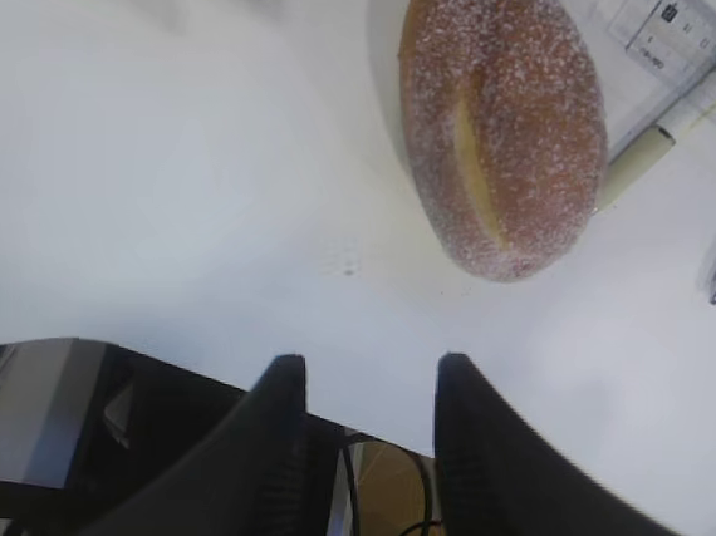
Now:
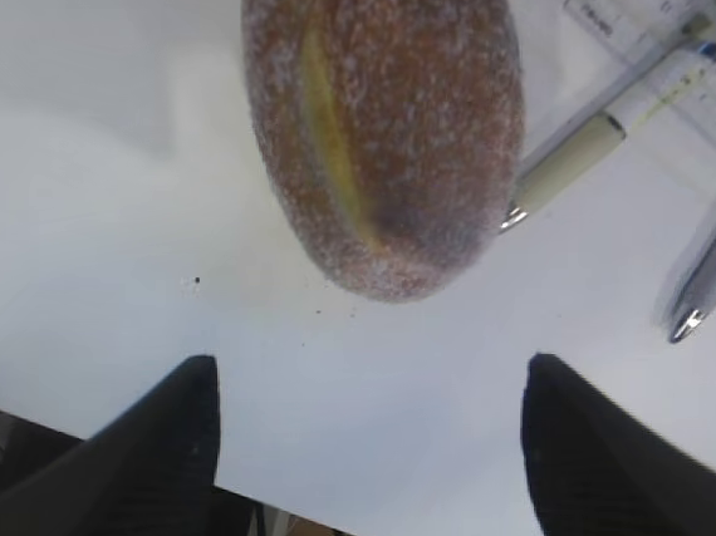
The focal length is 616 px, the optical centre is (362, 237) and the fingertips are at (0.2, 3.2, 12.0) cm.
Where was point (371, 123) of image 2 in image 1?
[506, 161]
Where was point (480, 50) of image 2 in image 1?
[580, 106]
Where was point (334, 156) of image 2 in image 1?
[479, 183]
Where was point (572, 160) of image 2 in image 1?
[634, 163]
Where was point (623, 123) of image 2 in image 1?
[672, 133]
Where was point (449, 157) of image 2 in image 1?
[559, 180]
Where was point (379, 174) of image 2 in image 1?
[511, 195]
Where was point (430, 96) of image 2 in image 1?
[547, 140]
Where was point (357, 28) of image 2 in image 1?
[497, 99]
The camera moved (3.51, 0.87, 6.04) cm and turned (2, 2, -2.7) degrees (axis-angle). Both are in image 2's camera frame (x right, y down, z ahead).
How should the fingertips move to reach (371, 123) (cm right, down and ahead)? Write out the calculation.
Match in image 1: (506, 161)
Lens distortion: small
Without the rotation = (506, 161) rotated by (-2, -2, 2.7) degrees = (486, 190)
Shift in x = 486 - 371 = 115 px
Pixels from centre = 486 - 362 = 124 px
Depth = (focal length × move right - pixels from centre × move ahead) / shift = (616 × 3.51 - 124 × 6.04) / 115 = (2162.16 - 748.96) / 115 = 1413.2 / 115 = 12.3 cm
Right of the camera = (x - centre x) × depth / focal length = (371 - 362) × 12.3 / 616 = 0.2 cm
Down from the camera = (y - centre y) × depth / focal length = (123 - 237) × 12.3 / 616 = -2.3 cm
Offset = (right, down, depth) - fingertips = (0.2, -2.3, 12.3) - (0.2, 3.2, 12.0) = (0.0, -5.5, 0.3) cm
Between the fingers? no
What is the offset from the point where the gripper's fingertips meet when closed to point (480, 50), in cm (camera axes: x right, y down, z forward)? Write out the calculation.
Match in image 1: (580, 106)
Lens distortion: small
Without the rotation = (580, 106) rotated by (-2, -2, 2.7) degrees = (560, 139)
Shift in y = 139 - 50 = 89 px
Pixels from centre = 139 - 237 = -98 px
Depth = (focal length × move down - pixels from centre × move ahead) / shift = (616 × 0.87 - (-98) × 6.04) / 89 = (535.92 - (-591.92)) / 89 = 1127.84 / 89 = 12.7 cm
Right of the camera = (x - centre x) × depth / focal length = (480 - 362) × 12.7 / 616 = 2.4 cm
Down from the camera = (y - centre y) × depth / focal length = (50 - 237) × 12.7 / 616 = -3.9 cm
Offset = (right, down, depth) - fingertips = (2.4, -3.9, 12.7) - (0.2, 3.2, 12.0) = (2.2, -7.1, 0.7) cm
Between the fingers? no
